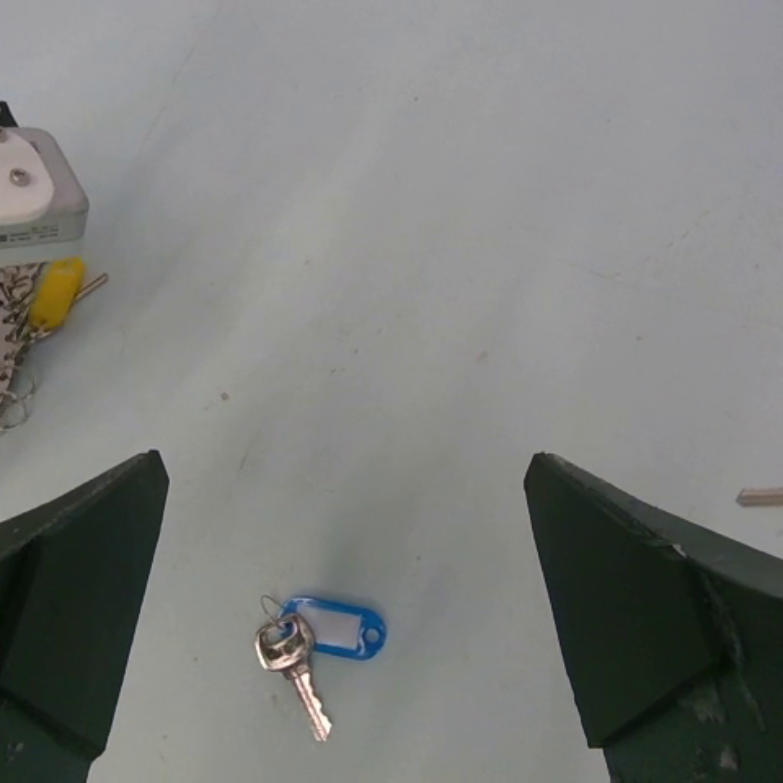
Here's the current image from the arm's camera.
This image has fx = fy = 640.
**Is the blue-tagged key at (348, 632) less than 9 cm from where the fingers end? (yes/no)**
No

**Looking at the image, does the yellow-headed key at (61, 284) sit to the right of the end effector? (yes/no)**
No

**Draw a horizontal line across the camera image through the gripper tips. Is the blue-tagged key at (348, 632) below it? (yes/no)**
Yes

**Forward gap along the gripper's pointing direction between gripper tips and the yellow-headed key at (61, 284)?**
About 7.6 in

